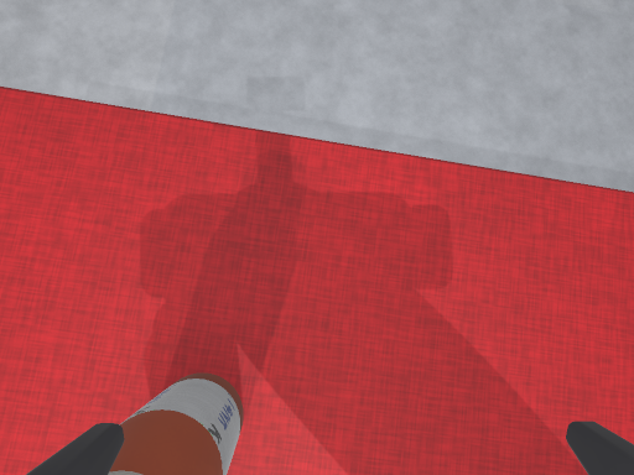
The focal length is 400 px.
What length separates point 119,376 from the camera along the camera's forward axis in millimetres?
195

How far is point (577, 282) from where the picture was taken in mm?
221

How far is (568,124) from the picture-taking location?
0.966 metres

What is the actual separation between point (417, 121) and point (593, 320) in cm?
78.9

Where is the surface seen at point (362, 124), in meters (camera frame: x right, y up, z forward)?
(0.105, 0.264, 0.923)

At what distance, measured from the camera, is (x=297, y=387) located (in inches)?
7.91

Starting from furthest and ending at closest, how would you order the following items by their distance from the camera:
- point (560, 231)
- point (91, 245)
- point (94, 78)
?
point (94, 78)
point (560, 231)
point (91, 245)

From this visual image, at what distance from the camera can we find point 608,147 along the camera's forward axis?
0.965 meters

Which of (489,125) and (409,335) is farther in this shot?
(489,125)

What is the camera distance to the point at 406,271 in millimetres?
214

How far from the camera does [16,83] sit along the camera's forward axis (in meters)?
0.874

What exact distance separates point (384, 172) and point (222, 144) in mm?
91

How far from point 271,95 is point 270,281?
79.4 centimetres

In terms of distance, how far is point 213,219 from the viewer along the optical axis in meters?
0.210

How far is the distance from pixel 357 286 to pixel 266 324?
0.051 metres

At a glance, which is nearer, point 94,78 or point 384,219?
point 384,219

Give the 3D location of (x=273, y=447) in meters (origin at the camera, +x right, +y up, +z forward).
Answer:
(-0.022, -0.104, 0.196)
